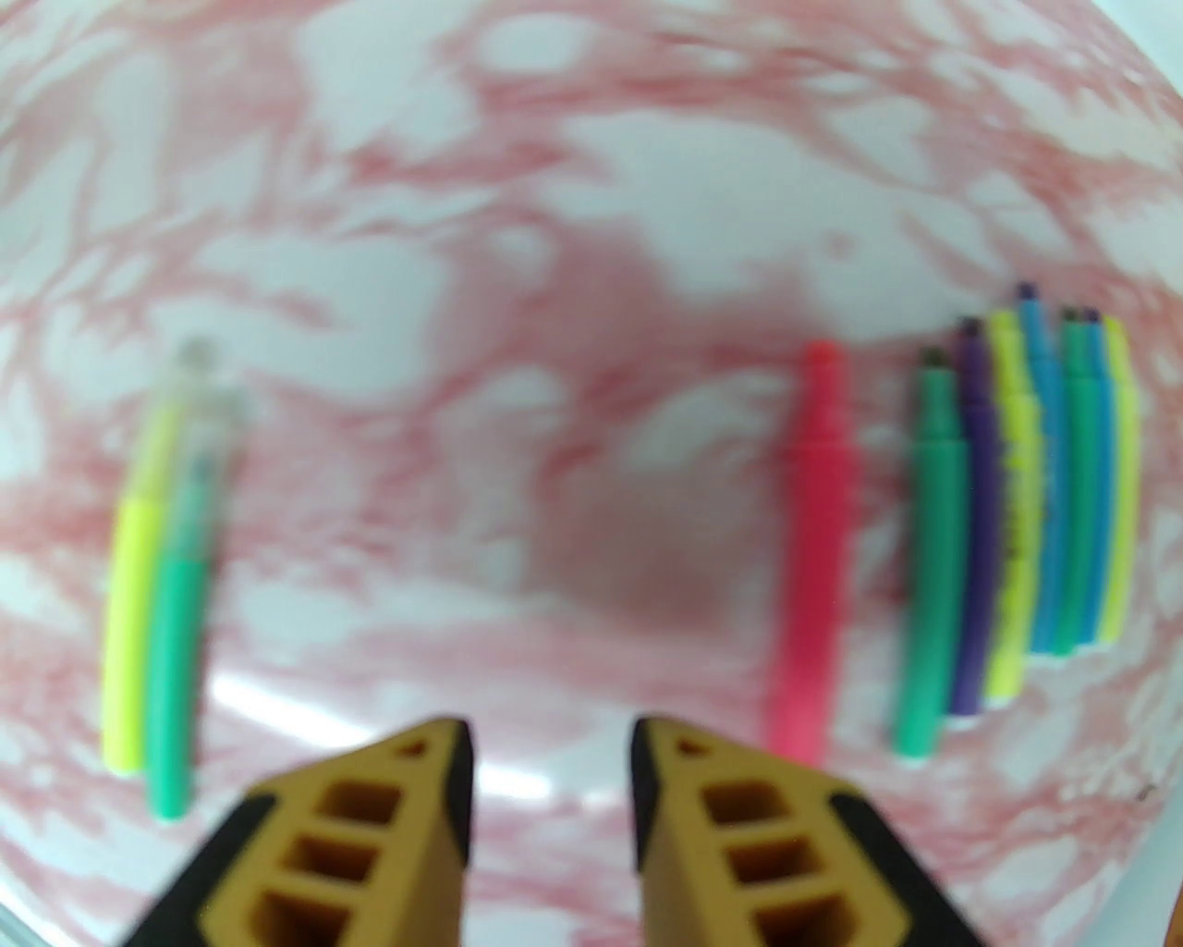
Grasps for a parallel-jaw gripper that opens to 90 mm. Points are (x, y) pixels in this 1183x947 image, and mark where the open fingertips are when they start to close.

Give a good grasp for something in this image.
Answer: [[98, 597], [236, 670]]

